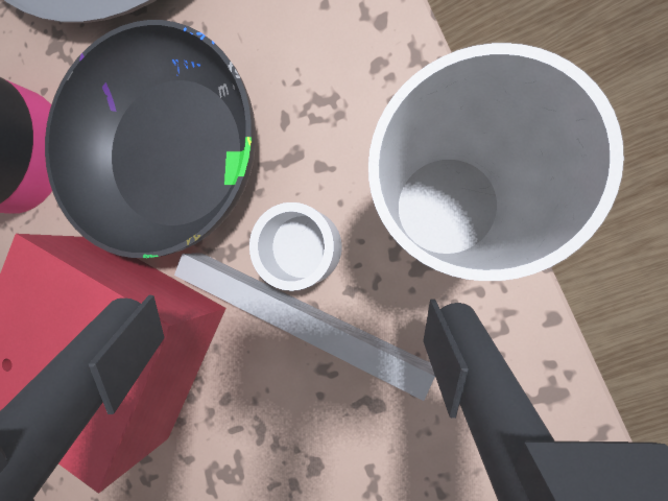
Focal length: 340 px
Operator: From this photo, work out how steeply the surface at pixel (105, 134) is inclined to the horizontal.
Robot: 39°
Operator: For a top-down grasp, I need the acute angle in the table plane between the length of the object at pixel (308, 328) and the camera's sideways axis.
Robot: 23°
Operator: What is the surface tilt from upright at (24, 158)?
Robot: 1°
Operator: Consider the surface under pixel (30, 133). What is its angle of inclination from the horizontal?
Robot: 88°
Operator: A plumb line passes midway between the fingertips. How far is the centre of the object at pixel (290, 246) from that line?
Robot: 1 in
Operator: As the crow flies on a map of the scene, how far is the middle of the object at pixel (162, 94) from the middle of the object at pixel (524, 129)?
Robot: 5 in
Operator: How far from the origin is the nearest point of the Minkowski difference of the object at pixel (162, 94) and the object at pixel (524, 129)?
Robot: 2 in
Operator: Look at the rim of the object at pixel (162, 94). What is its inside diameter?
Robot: 4 in
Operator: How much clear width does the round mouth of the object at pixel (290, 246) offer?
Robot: 1 in
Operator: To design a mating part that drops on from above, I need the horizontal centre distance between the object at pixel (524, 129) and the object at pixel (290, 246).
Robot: 2 in
